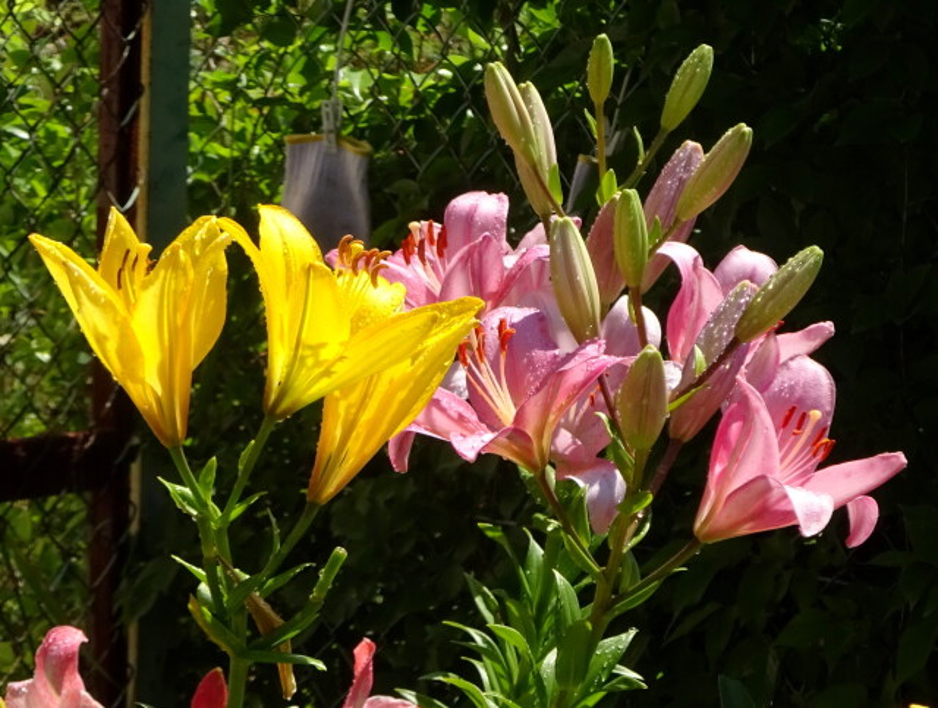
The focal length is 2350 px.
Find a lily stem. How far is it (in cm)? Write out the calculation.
Pixel: (202, 528)
Edge pixels: (181, 447), (223, 611)
Size in pixels = √((223 - 181)² + (611 - 447)²) = 169 px
Actual size ≈ 7.4 cm
Depth = focal length × actual size / size in pixels = 2350 × 7.4 / 169 = 102.9 cm
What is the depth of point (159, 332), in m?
1.044
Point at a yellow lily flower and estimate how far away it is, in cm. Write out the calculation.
Pixel: (326, 314)
Edge pixels: (261, 205), (364, 377)
Size in pixels = √((364 - 261)² + (377 - 205)²) = 200 px
Actual size ≈ 8.9 cm
Depth = focal length × actual size / size in pixels = 2350 × 8.9 / 200 = 104.6 cm
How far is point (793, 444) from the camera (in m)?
1.214
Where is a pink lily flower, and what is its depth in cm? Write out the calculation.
Pixel: (509, 390)
Edge pixels: (397, 469), (600, 340)
Size in pixels = √((600 - 397)² + (469 - 340)²) = 241 px
Actual size ≈ 11.7 cm
Depth = focal length × actual size / size in pixels = 2350 × 11.7 / 241 = 114.1 cm
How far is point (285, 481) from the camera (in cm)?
279.7
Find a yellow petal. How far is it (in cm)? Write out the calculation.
Pixel: (386, 400)
Edge pixels: (308, 497), (475, 298)
Size in pixels = √((475 - 308)² + (497 - 298)²) = 260 px
Actual size ≈ 11.6 cm
Depth = focal length × actual size / size in pixels = 2350 × 11.6 / 260 = 104.8 cm
